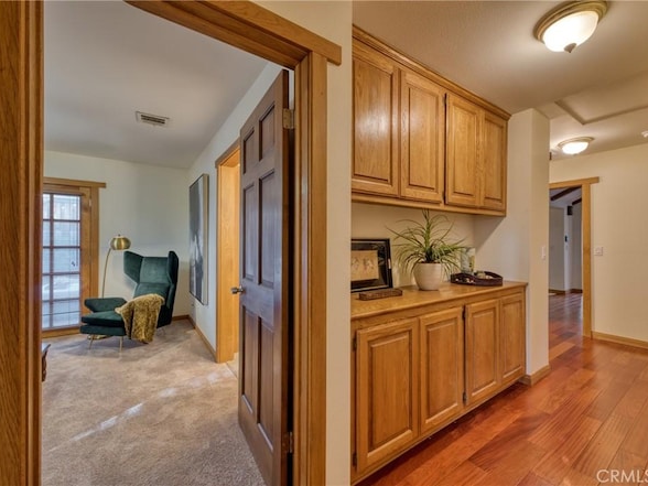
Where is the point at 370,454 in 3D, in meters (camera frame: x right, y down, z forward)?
(0.23, 1.03, 1.42)

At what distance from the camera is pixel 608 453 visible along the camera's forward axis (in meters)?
1.62

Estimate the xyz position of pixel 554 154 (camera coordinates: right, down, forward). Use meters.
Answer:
(3.02, -1.15, 3.75)

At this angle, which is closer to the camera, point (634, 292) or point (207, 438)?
point (207, 438)

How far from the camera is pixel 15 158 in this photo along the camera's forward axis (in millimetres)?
719

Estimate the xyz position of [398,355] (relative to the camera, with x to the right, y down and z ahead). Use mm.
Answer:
(388, 582, 1515)

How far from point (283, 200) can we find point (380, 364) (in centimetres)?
92

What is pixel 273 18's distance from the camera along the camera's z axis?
1.07 meters

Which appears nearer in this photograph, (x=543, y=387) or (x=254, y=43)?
(x=254, y=43)

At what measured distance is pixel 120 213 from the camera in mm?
4284

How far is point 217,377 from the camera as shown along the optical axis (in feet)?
8.75

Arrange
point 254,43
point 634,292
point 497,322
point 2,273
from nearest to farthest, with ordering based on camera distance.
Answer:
point 2,273 < point 254,43 < point 497,322 < point 634,292

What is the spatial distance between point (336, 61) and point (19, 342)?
1.37 m

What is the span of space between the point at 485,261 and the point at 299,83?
2352mm

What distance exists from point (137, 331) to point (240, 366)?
1.95 meters

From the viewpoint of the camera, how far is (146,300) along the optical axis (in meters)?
3.26

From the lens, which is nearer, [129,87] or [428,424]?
[428,424]

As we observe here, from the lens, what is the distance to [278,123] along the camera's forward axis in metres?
1.34

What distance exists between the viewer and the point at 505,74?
1922 millimetres

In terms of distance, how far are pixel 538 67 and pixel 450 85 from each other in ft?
1.72

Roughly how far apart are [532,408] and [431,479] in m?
1.13

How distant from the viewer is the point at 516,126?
252 centimetres

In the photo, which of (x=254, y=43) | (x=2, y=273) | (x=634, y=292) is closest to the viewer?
(x=2, y=273)
